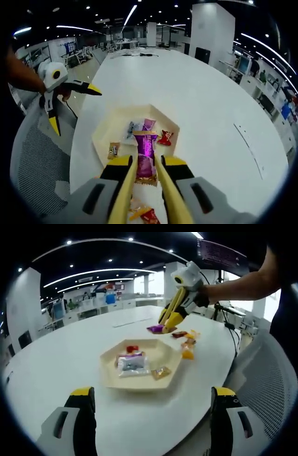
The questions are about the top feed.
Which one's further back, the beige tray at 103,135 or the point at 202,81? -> Looks like the point at 202,81.
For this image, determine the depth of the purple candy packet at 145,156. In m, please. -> I'd estimate 0.125 meters.
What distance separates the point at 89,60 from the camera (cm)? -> I'd say 448.2 centimeters.
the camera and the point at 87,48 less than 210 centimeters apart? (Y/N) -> N.
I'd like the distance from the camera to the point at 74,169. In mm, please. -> Close to 169 millimeters.
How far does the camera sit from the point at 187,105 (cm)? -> The camera is 35.3 centimeters from the point at 187,105.
